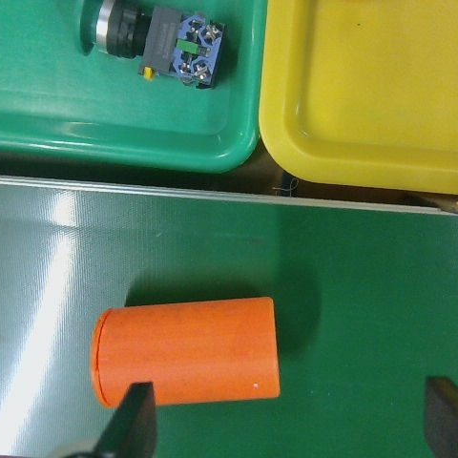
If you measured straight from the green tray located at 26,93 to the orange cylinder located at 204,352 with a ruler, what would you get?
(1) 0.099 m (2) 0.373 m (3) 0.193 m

3

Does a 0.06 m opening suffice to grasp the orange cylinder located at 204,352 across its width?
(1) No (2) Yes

2

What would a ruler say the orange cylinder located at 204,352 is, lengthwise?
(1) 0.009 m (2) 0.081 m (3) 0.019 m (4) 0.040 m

2

